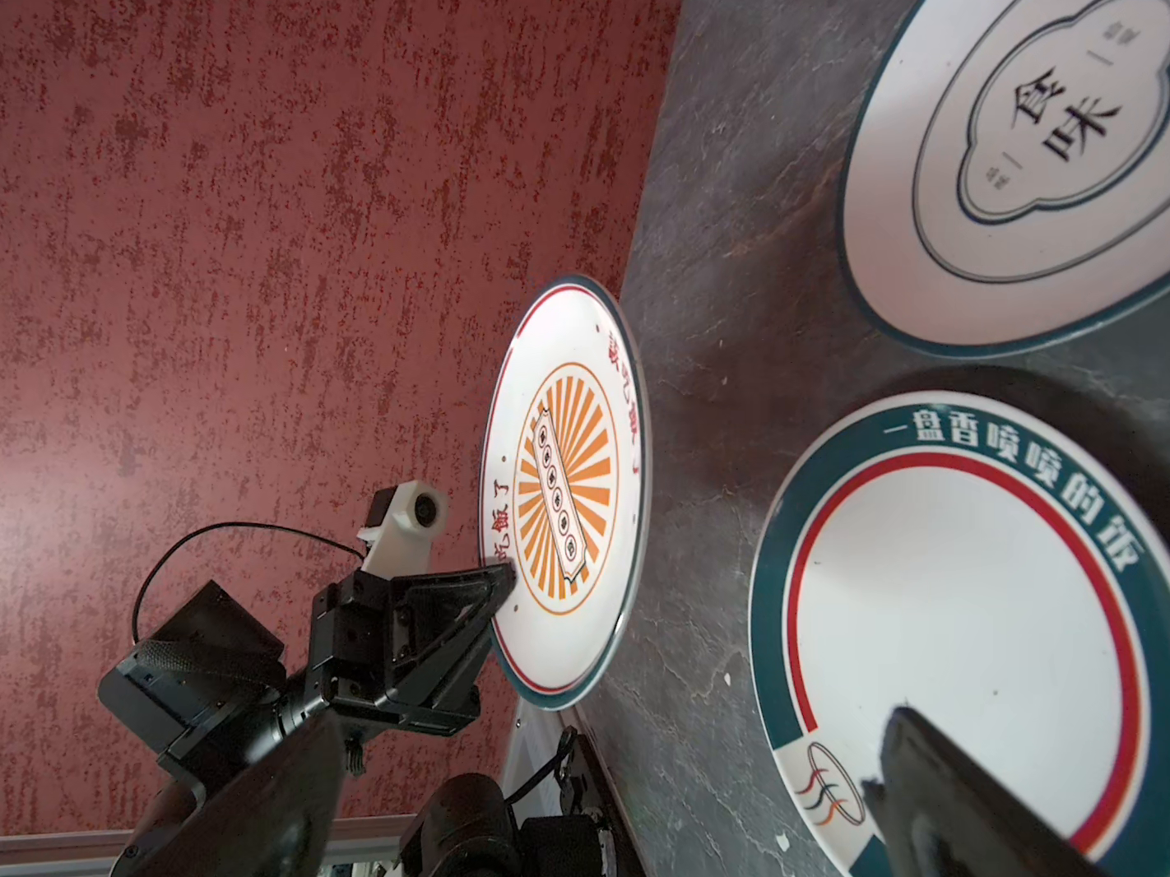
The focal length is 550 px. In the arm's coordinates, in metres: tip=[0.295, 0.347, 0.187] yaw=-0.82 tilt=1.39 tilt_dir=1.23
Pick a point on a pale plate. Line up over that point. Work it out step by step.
Pale plate: at (966, 582)
Where the gripper would land: (1156, 766)
Gap right in the picture ≈ -0.037 m
Gap up in the picture ≈ 0.059 m
Picture right, in the arm's axes = (cos(yaw), sin(yaw)) = (cos(-0.82), sin(-0.82)) = (0.682, -0.731)
Picture up, in the arm's axes = (-sin(yaw), cos(yaw)) = (0.731, 0.682)
Move = gap right × picture right + gap up × picture up = -0.037 × (0.682, -0.731) + 0.059 × (0.731, 0.682) = (0.018, 0.067) m
Target = tip + move = (0.295, 0.347) + (0.018, 0.067) = (0.313, 0.414) m
Length of the move = √(0.018² + 0.067²) = 0.069 m
Lined up before the move (within 0.02 m)? 0.069 ≥ 0.02, so no
